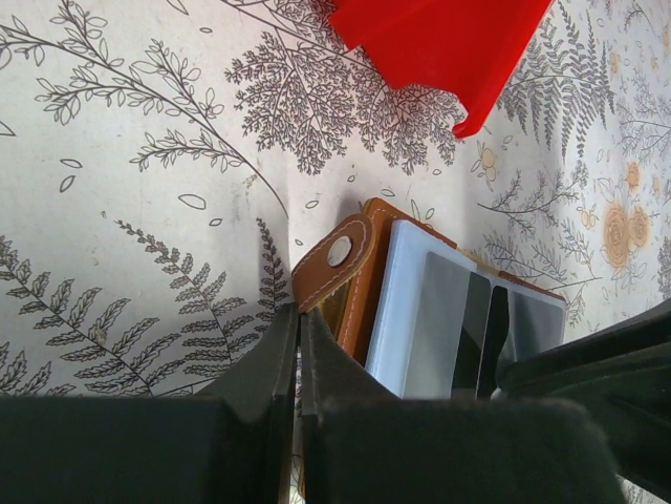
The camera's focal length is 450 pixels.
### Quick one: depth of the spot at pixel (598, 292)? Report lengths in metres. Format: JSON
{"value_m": 0.297}

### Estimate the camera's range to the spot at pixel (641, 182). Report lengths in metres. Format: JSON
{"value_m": 0.350}

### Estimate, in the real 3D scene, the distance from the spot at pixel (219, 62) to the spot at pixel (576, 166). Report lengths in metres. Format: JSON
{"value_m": 0.235}

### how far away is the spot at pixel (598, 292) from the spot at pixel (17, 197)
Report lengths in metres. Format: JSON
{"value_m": 0.314}

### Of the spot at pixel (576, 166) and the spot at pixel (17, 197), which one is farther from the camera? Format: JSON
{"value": "spot at pixel (576, 166)"}

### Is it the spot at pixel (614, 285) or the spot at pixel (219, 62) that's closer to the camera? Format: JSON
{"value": "spot at pixel (219, 62)"}

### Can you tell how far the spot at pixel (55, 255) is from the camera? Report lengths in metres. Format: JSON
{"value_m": 0.109}

